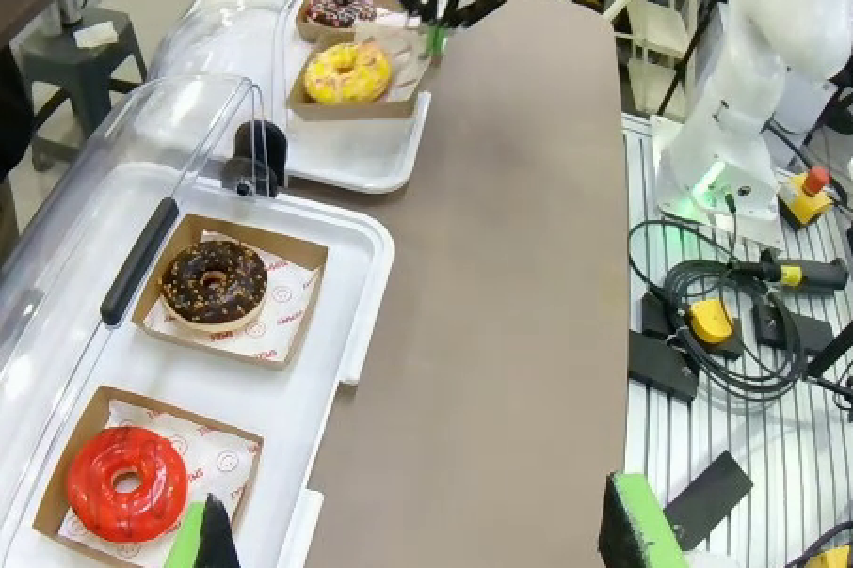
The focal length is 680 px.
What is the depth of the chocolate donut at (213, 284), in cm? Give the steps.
Physical size ≈ 9.2 cm
Opposite edges: (162, 285), (266, 285)
Size in the image = 266 - 162 = 104 px
Depth = focal length · physical size / size in the image = 680 · 9.2 / 104 = 60.2 cm
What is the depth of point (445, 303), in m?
0.64
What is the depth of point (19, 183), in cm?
180.8
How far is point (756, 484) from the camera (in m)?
0.72
